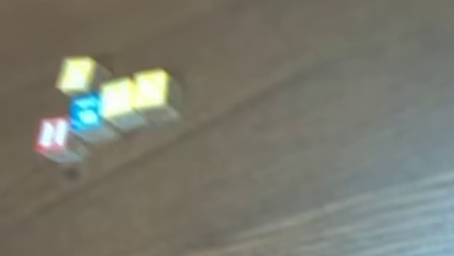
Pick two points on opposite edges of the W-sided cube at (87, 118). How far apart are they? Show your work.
True size ≈ 4.4 cm
Edges: (77, 96), (99, 141)
Apparent size = √((99 − 77)² + (141 − 96)²) = 50 px
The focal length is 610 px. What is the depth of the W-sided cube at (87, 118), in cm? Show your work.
Depth = focal length × true size / apparent size = 610 × 4.4 / 50 = 53.7 cm
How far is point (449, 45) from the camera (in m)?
0.472
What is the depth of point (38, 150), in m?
0.554
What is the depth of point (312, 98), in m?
0.489
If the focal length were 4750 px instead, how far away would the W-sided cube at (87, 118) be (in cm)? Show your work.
Depth = focal length × true size / apparent size = 4750 × 4.4 / 50 = 418.0 cm
